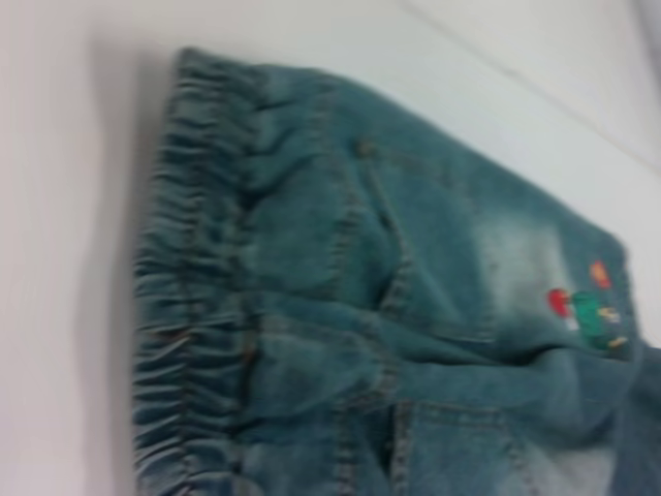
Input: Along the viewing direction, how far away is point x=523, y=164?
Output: 545 mm
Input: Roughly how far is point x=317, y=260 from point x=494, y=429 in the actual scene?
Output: 152 mm
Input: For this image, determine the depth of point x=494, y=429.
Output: 372 mm
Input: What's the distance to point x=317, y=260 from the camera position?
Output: 322 mm
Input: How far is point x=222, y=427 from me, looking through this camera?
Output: 260 mm
